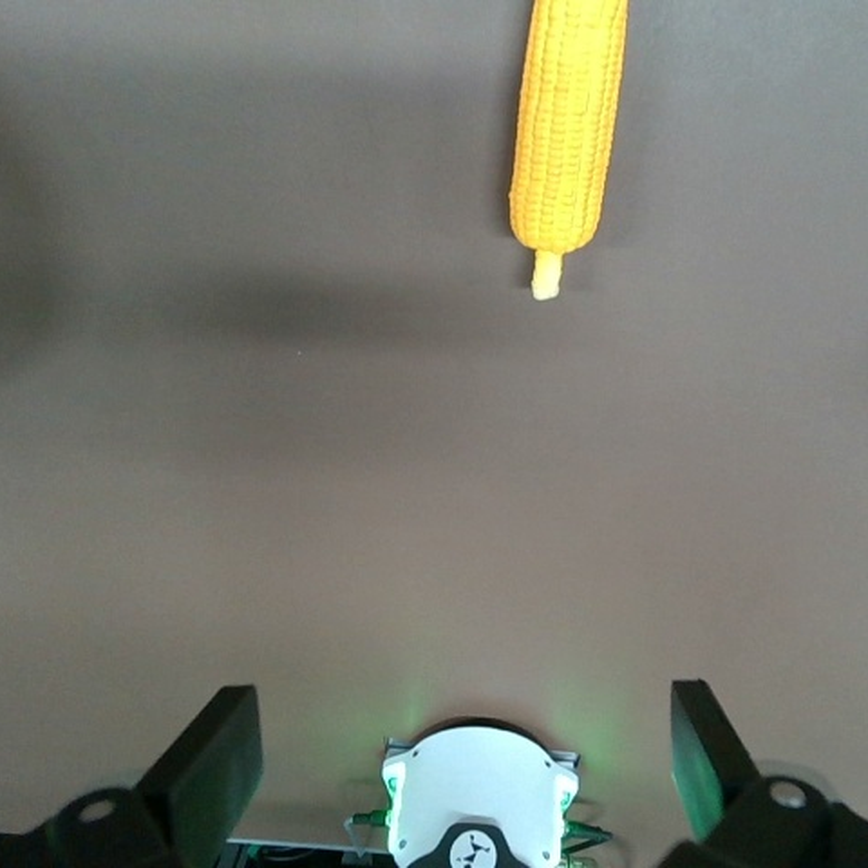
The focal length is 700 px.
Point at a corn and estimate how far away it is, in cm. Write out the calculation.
Pixel: (568, 103)
Edges: (517, 140), (609, 153)
Apparent size = √((609 − 517)² + (153 − 140)²) = 93 px
Physical size ≈ 4.6 cm
Depth = focal length × physical size ÷ apparent size = 700 × 4.6 ÷ 93 = 34.6 cm
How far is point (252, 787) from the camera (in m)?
0.15
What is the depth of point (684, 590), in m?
0.54
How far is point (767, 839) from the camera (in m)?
0.09
